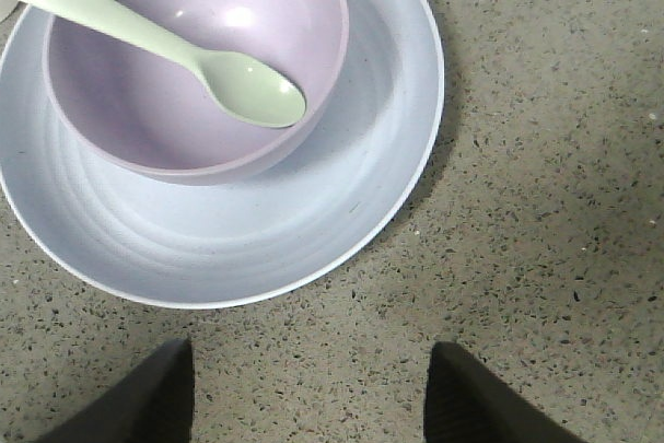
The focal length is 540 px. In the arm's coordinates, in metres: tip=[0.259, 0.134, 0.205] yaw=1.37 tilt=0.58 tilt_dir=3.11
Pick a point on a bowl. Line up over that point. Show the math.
Bowl: at (130, 103)
Where the gripper would land: (338, 365)
Error right in the picture ≈ -0.102 m
Error up in the picture ≈ 0.126 m
Picture right, in the arm's axes = (cos(yaw), sin(yaw)) = (cos(1.37), sin(1.37)) = (0.199, 0.980)
Picture up, in the arm's axes = (-sin(yaw), cos(yaw)) = (-0.980, 0.199)
Move = error right × picture right + error up × picture up = -0.102 × (0.199, 0.980) + 0.126 × (-0.980, 0.199) = (-0.144, -0.075) m
Goal = tip + move = (0.259, 0.134) + (-0.144, -0.075) = (0.115, 0.059) m
Length of the move = √((-0.144)² + (-0.075)²) = 0.162 m
Lined up before the move (within 0.02 m)? 0.162 ≥ 0.02, so no
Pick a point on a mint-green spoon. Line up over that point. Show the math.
Mint-green spoon: at (246, 88)
Where the gripper would land: (338, 365)
Error right in the picture ≈ -0.045 m
Error up in the picture ≈ 0.135 m
Picture right, in the arm's axes = (cos(yaw), sin(yaw)) = (cos(1.37), sin(1.37)) = (0.199, 0.980)
Picture up, in the arm's axes = (-sin(yaw), cos(yaw)) = (-0.980, 0.199)
Move = error right × picture right + error up × picture up = -0.045 × (0.199, 0.980) + 0.135 × (-0.980, 0.199) = (-0.141, -0.017) m
Goal = tip + move = (0.259, 0.134) + (-0.141, -0.017) = (0.118, 0.117) m
Length of the move = √((-0.141)² + (-0.017)²) = 0.142 m
Lined up before the move (within 0.02 m)? 0.142 ≥ 0.02, so no
